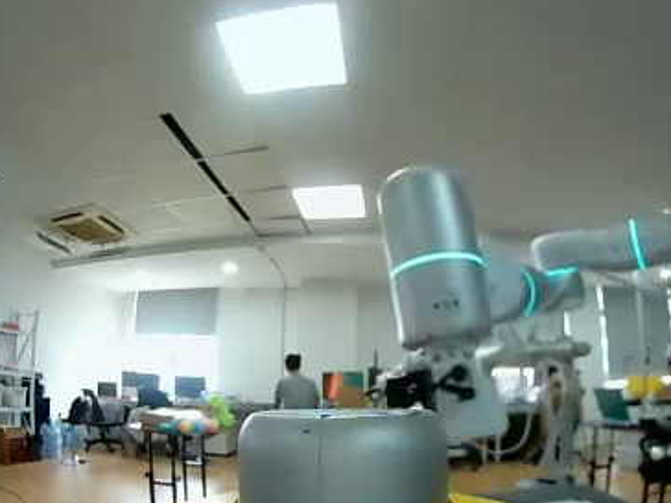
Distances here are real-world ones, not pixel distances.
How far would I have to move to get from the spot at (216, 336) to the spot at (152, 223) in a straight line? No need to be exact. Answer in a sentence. The segment joining the spot at (216, 336) and the spot at (152, 223) has a length of 1.9 m.
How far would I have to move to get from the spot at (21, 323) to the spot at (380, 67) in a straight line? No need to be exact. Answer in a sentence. The segment joining the spot at (21, 323) and the spot at (380, 67) has a length of 4.9 m.
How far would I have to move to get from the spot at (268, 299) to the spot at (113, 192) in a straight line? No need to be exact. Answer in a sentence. The segment joining the spot at (268, 299) and the spot at (113, 192) has a length of 2.6 m.
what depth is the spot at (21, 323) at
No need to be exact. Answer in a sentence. Looking through the camera, the spot at (21, 323) is about 3.7 m away.
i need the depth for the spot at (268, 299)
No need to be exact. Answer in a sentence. Seen from the camera, the spot at (268, 299) lies at a depth of 5.1 m.
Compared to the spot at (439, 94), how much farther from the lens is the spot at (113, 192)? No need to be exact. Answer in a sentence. Measured from the camera, the spot at (113, 192) sits behind the spot at (439, 94) by 0.9 m.
